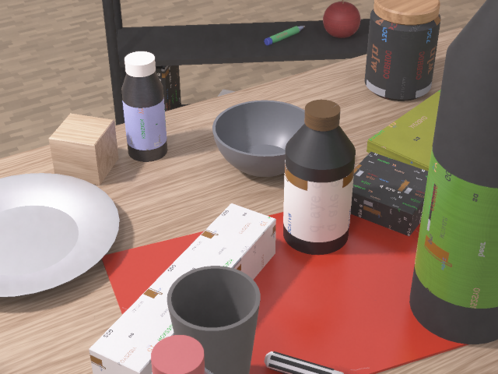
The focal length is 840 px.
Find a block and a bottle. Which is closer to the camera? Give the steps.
Block: pixel (84, 148), depth ≈ 83.4 cm
Bottle: pixel (318, 181), depth ≈ 71.8 cm
Depths: 71.8 < 83.4
Closer: bottle
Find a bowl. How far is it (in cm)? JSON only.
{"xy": [257, 135], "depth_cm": 91.1}
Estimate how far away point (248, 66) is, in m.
2.724
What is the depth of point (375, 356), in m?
0.668
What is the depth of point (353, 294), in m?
0.725
